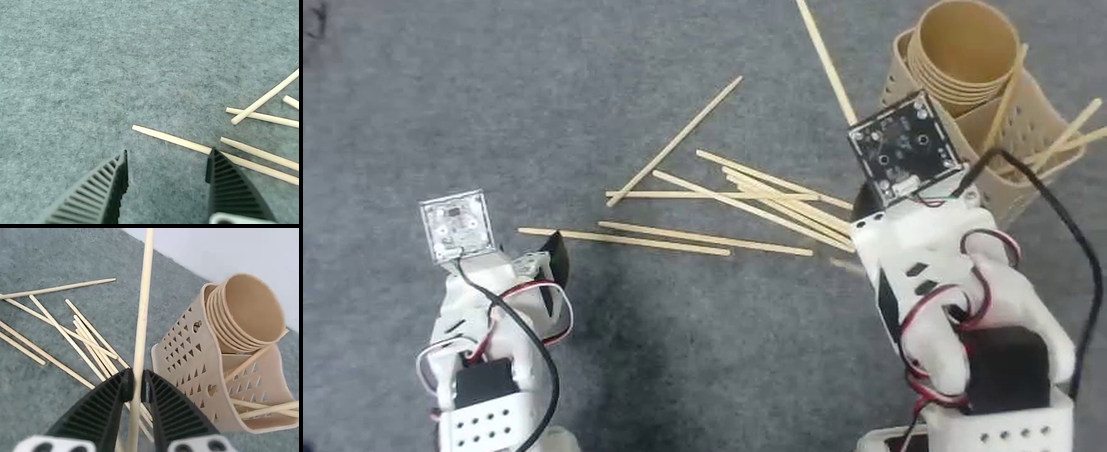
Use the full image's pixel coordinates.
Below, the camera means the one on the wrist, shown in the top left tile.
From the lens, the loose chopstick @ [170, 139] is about nineteen centimetres away.
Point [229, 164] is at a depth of eleven centimetres.
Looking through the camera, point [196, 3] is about twenty-six centimetres away.
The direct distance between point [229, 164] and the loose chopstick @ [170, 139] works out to eight centimetres.
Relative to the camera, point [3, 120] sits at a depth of twenty centimetres.
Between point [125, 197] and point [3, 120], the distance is twelve centimetres.
